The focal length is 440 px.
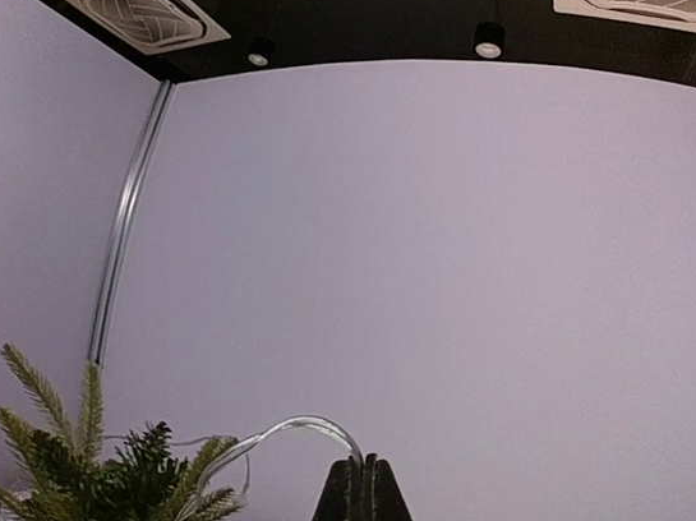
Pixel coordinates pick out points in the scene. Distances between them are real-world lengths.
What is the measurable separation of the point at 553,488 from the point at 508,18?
112.40 inches

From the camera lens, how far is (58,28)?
2.096ft

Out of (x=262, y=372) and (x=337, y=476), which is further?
(x=262, y=372)

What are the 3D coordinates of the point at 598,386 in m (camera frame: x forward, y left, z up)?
(0.492, -0.328, -0.167)

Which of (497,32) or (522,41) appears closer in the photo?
(497,32)

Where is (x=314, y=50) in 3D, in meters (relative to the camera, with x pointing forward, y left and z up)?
(3.069, 0.259, 1.606)

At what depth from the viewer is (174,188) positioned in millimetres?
848

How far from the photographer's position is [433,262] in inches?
24.10

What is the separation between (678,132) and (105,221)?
108.2 centimetres

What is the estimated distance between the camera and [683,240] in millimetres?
473

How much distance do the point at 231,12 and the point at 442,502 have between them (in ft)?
11.488

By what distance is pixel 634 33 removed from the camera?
84.19 inches

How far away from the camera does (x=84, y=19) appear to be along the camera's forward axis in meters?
2.398

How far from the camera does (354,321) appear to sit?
0.643 meters

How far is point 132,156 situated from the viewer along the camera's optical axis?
88.5 centimetres

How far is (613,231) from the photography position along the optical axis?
1.697 feet

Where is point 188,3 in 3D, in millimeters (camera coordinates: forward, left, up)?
(2194, 971, 1546)

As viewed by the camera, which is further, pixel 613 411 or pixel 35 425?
pixel 35 425

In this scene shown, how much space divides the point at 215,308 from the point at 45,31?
63.9 centimetres

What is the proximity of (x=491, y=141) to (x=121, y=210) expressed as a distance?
30.12 inches

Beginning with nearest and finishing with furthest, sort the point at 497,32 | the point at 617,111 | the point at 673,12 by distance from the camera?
the point at 617,111
the point at 673,12
the point at 497,32

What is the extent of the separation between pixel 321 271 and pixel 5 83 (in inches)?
26.59

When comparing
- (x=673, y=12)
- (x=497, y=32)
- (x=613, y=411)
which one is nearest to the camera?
(x=613, y=411)
